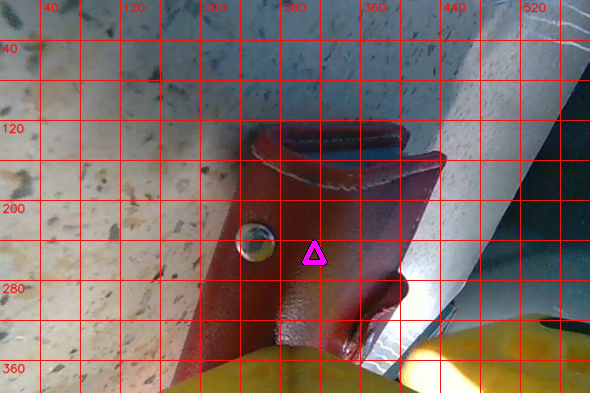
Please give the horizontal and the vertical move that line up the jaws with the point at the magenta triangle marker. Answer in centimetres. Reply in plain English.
To aim the arm at the point at the magenta triangle marker, jog it 0.4 centimeters right and 2.6 centimeters up.

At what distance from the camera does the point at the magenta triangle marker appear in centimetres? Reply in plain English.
From where the picture was taken, the point at the magenta triangle marker is about 8.3 centimeters away.

